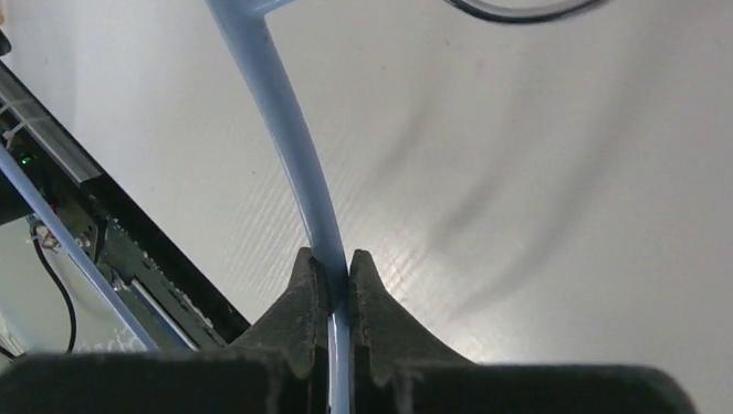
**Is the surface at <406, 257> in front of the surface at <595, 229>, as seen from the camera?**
no

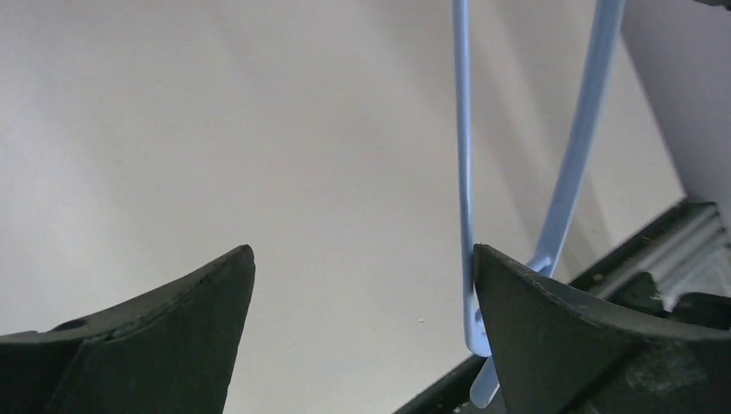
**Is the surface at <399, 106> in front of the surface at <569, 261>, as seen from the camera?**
yes

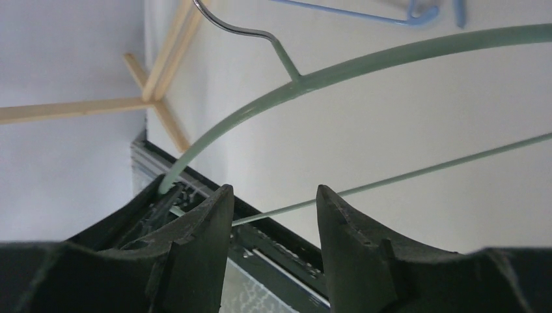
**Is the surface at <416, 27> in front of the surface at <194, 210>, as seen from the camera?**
no

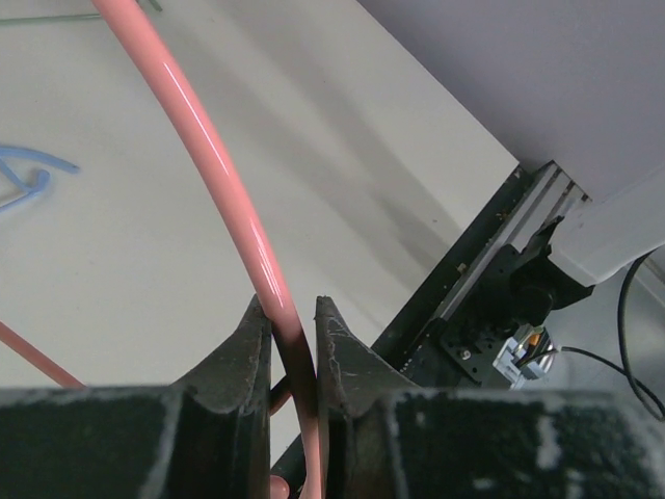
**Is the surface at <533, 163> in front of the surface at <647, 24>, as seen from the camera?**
no

